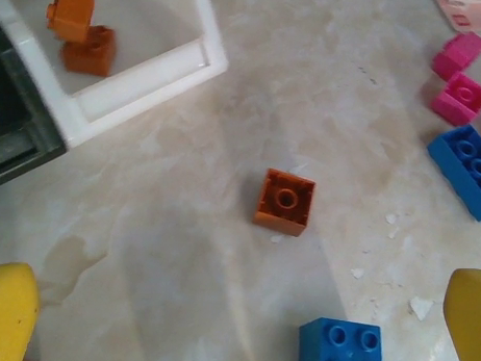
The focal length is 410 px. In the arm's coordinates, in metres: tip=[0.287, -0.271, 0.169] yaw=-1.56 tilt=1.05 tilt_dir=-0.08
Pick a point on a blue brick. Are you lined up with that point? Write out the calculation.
Blue brick: at (340, 351)
Going straight down, the gripper lands at: (194, 358)
Offset right in the image ≈ 0.067 m
Offset up in the image ≈ 0.001 m
Image right, in the arm's axes = (cos(yaw), sin(yaw)) = (cos(-1.56), sin(-1.56)) = (0.011, -1.000)
Image up, in the arm's axes = (-sin(yaw), cos(yaw)) = (1.000, 0.011)
Move = offset right · image right + offset up · image up = 0.067 · (0.011, -1.000) + 0.001 · (1.000, 0.011) = (0.002, -0.067) m
Target = tip + move = (0.287, -0.271) + (0.002, -0.067) = (0.289, -0.338) m
Length of the move = √(0.002² + (-0.067)²) = 0.067 m
Lined up (within 0.02 m)? 0.067 ≥ 0.02, so no
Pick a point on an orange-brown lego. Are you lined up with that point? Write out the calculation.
Orange-brown lego: at (284, 202)
Going straight down, the gripper lands at: (194, 358)
Offset right in the image ≈ 0.049 m
Offset up in the image ≈ 0.087 m
Image right, in the arm's axes = (cos(yaw), sin(yaw)) = (cos(-1.56), sin(-1.56)) = (0.011, -1.000)
Image up, in the arm's axes = (-sin(yaw), cos(yaw)) = (1.000, 0.011)
Move = offset right · image right + offset up · image up = 0.049 · (0.011, -1.000) + 0.087 · (1.000, 0.011) = (0.088, -0.048) m
Target = tip + move = (0.287, -0.271) + (0.088, -0.048) = (0.375, -0.319) m
Length of the move = √(0.088² + (-0.048)²) = 0.100 m
Lined up (within 0.02 m)? 0.100 ≥ 0.02, so no
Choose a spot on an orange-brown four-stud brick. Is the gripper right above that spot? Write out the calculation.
Orange-brown four-stud brick: at (91, 57)
Going straight down, the gripper lands at: (194, 358)
Offset right in the image ≈ -0.088 m
Offset up in the image ≈ 0.183 m
Image right, in the arm's axes = (cos(yaw), sin(yaw)) = (cos(-1.56), sin(-1.56)) = (0.011, -1.000)
Image up, in the arm's axes = (-sin(yaw), cos(yaw)) = (1.000, 0.011)
Move = offset right · image right + offset up · image up = -0.088 · (0.011, -1.000) + 0.183 · (1.000, 0.011) = (0.182, 0.090) m
Target = tip + move = (0.287, -0.271) + (0.182, 0.090) = (0.469, -0.181) m
Length of the move = √(0.182² + 0.090²) = 0.203 m
Lined up (within 0.02 m)? 0.203 ≥ 0.02, so no
